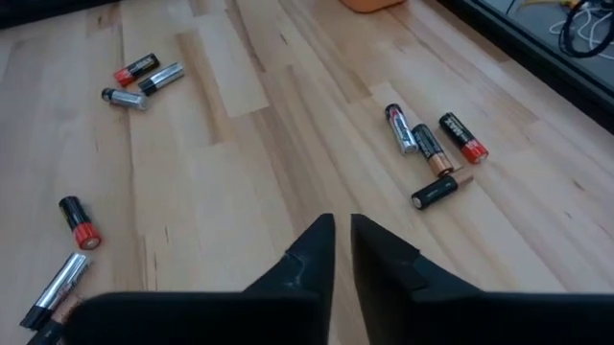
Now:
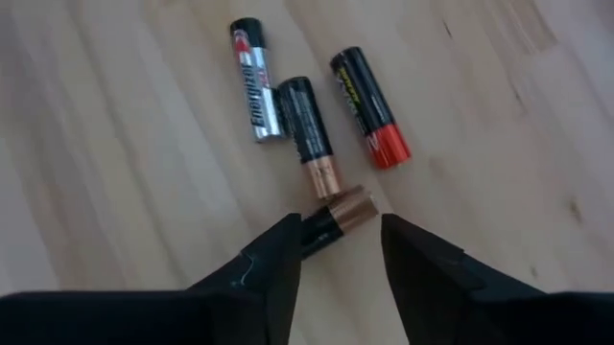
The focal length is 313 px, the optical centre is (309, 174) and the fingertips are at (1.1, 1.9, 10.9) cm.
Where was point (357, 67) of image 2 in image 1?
[453, 120]
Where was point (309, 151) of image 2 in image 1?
[434, 149]
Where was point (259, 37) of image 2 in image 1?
[400, 110]
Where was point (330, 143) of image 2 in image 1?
[442, 149]
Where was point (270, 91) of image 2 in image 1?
[409, 131]
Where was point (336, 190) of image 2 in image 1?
[450, 166]
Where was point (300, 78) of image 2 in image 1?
[423, 124]
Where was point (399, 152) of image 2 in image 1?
[482, 150]
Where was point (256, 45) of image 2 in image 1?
[401, 112]
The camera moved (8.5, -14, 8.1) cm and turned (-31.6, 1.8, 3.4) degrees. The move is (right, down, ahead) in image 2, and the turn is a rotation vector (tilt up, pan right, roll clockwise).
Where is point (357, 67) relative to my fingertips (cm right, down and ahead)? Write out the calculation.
In image 1: (453, 120)
Lens distortion: small
With the camera's turn undone = (453, 120) rotated by (31.6, -1.8, -3.4) degrees = (474, -111)
Parallax in y = -111 − 67 = -178 px
Pixels from centre = -111 − 174 = -285 px
Depth = (focal length × move down − pixels from centre × move ahead) ÷ parallax = (313 × (-14) − (-285) × 8.1) ÷ (-178) = (-4382 − (-2308.5)) ÷ (-178) = -2073.5 ÷ (-178) = 11.6 cm
Right of the camera = (x − centre x) × depth ÷ focal length = (357 − 309) × 11.6 ÷ 313 = 1.8 cm
Down from the camera = (y − centre y) × depth ÷ focal length = (67 − 174) × 11.6 ÷ 313 = -4.0 cm
Offset = (right, down, depth) − fingertips = (1.8, -4.0, 11.6) − (1.1, 1.9, 10.9) = (0.7, -5.9, 0.7) cm
Would the fingertips close on that exact spot? no
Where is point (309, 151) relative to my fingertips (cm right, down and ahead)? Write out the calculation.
In image 1: (434, 149)
Lens distortion: small
With the camera's turn undone = (434, 149) rotated by (31.6, -1.8, -3.4) degrees = (443, -63)
Parallax in y = -63 − 151 = -214 px
Pixels from centre = -63 − 174 = -237 px
Depth = (focal length × move down − pixels from centre × move ahead) ÷ parallax = (313 × (-14) − (-237) × 8.1) ÷ (-214) = (-4382 − (-1919.7)) ÷ (-214) = -2462.3 ÷ (-214) = 11.5 cm
Right of the camera = (x − centre x) × depth ÷ focal length = (309 − 309) × 11.5 ÷ 313 = 0.0 cm
Down from the camera = (y − centre y) × depth ÷ focal length = (151 − 174) × 11.5 ÷ 313 = -0.8 cm
Offset = (right, down, depth) − fingertips = (0.0, -0.8, 11.5) − (1.1, 1.9, 10.9) = (-1.1, -2.7, 0.6) cm
Would the fingertips close on that exact spot? no
